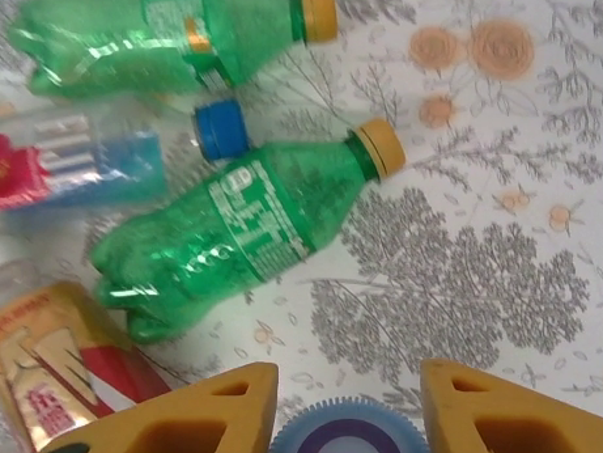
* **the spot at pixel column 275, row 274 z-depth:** 10.0 inches
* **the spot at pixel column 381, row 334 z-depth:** 11.2 inches
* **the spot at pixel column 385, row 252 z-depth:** 11.4 inches
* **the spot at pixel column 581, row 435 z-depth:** 2.5 inches
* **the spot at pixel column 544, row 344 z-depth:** 11.0 inches
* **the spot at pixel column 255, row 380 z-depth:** 3.4 inches
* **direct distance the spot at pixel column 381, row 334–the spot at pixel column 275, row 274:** 2.9 inches
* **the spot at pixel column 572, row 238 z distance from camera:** 11.1 inches
